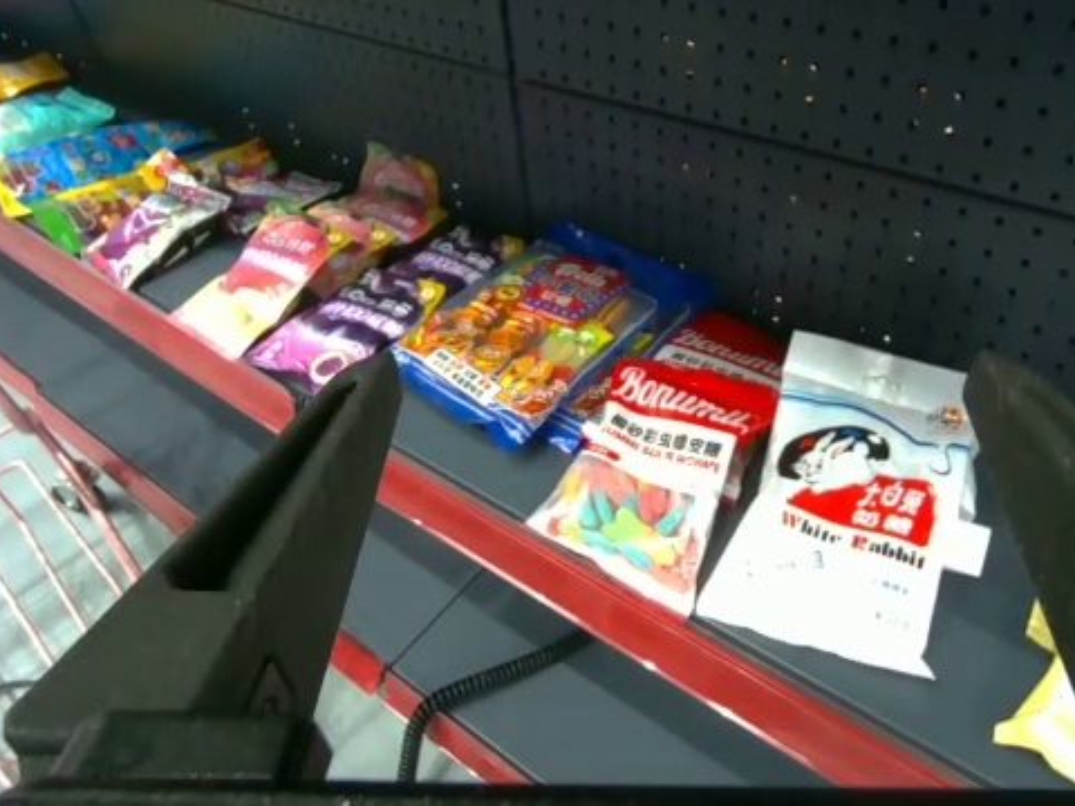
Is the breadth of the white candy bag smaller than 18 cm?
Yes
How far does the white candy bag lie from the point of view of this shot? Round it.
45 cm
